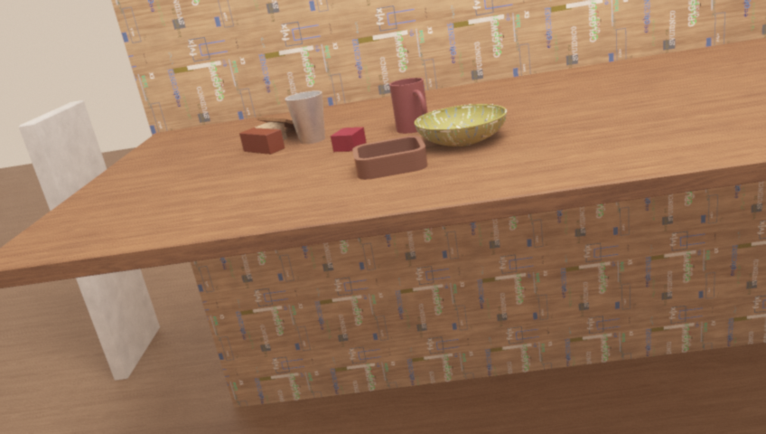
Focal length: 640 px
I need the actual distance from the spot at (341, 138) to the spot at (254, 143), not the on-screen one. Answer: 0.209 m
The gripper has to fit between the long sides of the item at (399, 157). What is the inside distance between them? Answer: 0.083 m
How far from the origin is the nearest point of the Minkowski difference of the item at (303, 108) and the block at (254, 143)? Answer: 0.032 m
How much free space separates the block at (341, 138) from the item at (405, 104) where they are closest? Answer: 0.074 m
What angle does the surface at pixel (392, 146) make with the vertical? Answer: 0 deg
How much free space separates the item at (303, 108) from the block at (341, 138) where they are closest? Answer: 0.069 m
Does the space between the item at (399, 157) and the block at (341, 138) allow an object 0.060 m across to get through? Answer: yep
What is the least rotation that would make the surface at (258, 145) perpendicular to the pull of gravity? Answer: 90 deg
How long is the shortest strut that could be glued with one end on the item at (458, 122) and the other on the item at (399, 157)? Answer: 0.010 m
